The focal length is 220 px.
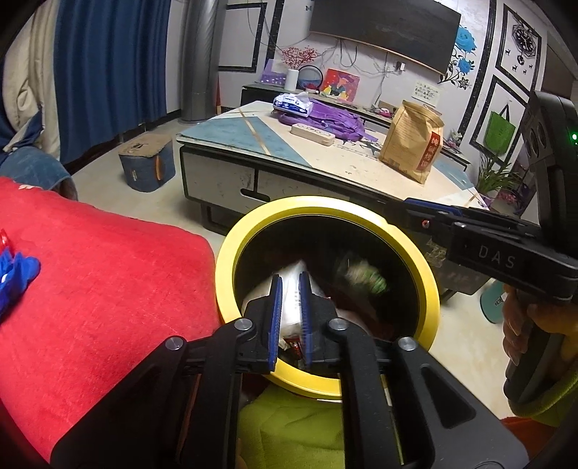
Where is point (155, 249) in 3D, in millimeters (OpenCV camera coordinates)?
(-102, 15, 147)

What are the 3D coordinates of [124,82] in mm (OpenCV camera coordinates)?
(-1330, -1190, 1120)

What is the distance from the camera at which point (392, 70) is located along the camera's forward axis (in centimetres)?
137.7

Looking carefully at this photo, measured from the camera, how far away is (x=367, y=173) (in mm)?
625

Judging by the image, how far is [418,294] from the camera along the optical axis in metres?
0.244

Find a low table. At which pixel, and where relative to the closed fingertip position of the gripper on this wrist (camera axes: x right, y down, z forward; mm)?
(253, 144), offset (-109, -295, 513)

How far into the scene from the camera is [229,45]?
1.581 m

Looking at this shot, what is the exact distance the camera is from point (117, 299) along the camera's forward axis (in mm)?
104

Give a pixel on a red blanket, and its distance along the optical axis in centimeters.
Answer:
(108, 274), 11.3 centimeters

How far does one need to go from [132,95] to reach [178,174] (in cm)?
104.0

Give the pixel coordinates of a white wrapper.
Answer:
[289, 307]

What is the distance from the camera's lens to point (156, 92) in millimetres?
1482

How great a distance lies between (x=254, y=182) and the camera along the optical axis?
679 millimetres

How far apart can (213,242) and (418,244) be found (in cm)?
77.1

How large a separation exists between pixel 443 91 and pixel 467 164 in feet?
2.242

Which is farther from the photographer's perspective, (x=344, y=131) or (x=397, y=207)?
(x=344, y=131)

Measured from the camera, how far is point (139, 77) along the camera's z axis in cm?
123.7

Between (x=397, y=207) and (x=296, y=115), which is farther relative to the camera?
(x=296, y=115)

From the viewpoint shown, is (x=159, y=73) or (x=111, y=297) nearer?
(x=111, y=297)

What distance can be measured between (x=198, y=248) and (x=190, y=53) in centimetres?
221.1
